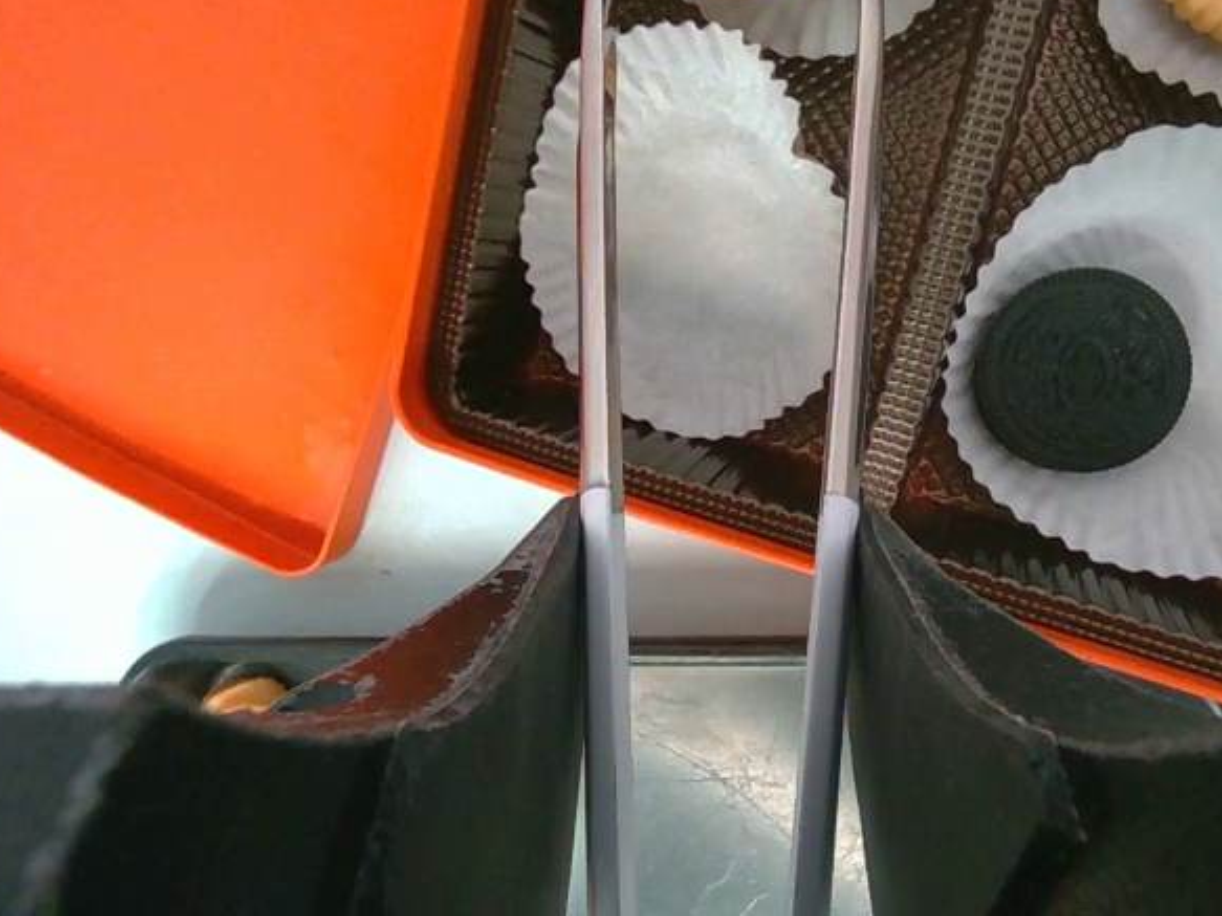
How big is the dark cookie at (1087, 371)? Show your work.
Actual size ≈ 4.6 cm
Endpoints: (973, 371), (1191, 371)
Apparent size = 1191 - 973 = 218 px
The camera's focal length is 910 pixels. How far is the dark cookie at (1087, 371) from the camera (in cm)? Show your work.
Distance = focal length * actual size / apparent size = 910 * 4.6 / 218 = 19.2 cm
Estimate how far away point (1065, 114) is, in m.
0.20
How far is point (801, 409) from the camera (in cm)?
21.4
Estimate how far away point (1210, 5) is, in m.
0.18
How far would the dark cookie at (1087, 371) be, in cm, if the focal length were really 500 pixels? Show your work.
Distance = focal length * actual size / apparent size = 500 * 4.6 / 218 = 10.6 cm
